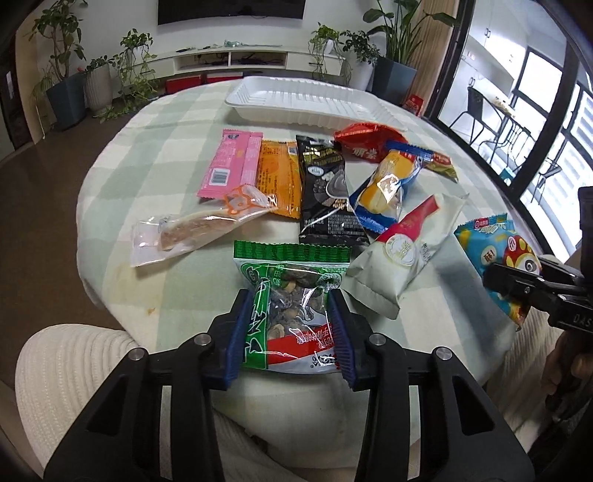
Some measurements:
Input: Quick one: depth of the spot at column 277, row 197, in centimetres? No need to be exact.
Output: Roughly 19 centimetres.
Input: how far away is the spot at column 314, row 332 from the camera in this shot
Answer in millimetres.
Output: Looks like 105 millimetres.
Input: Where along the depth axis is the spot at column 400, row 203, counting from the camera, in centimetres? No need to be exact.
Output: Roughly 19 centimetres.
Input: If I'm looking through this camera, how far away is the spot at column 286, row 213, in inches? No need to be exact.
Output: Approximately 7 inches.
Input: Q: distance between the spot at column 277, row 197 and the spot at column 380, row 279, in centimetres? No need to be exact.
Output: Somewhere around 11 centimetres.
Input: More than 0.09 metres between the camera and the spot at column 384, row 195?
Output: Yep.
